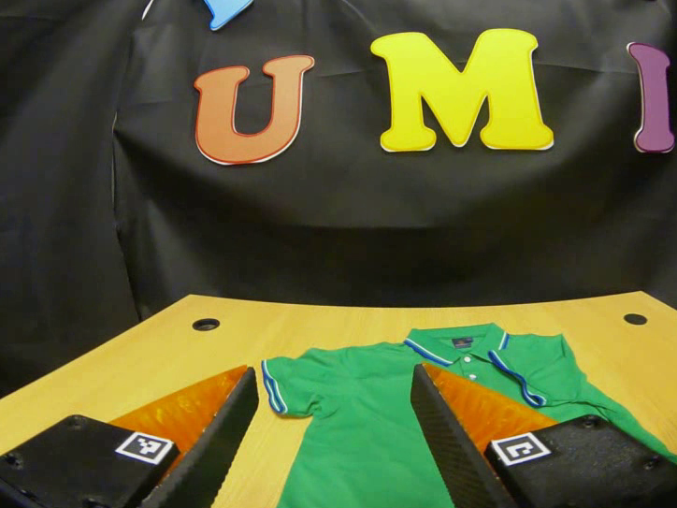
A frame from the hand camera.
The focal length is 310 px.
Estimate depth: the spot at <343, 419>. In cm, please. 26.4 centimetres or so.
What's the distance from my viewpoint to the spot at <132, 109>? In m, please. It's 0.539 metres away.
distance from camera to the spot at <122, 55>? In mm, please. 478 millimetres from the camera.
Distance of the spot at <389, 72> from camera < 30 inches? yep
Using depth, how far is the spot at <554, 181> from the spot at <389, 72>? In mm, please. Just about 391 millimetres.
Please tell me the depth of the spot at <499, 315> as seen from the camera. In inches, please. Looks like 19.2 inches.
